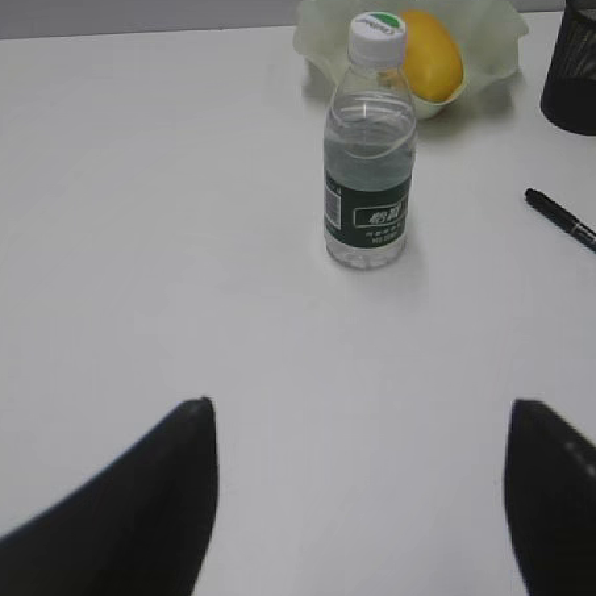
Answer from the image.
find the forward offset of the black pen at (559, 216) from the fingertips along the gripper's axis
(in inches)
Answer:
14.8 inches
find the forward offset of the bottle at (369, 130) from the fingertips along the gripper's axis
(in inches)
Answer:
11.1 inches
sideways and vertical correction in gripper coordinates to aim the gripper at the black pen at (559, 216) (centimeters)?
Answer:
Right by 15.8 centimeters / down by 6.1 centimeters
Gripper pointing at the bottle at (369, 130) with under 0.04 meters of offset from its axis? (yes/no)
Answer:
Yes
